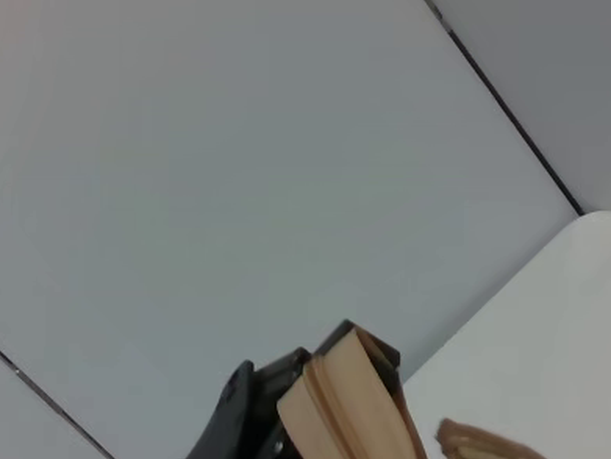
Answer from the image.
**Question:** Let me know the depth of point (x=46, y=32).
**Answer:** 0.659 meters.

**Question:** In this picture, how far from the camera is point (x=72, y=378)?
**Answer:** 0.701 meters.

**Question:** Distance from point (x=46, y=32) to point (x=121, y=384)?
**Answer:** 0.263 meters.

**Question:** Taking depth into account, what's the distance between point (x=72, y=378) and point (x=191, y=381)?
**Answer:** 0.090 meters.

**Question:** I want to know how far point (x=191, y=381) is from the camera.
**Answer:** 0.727 meters.

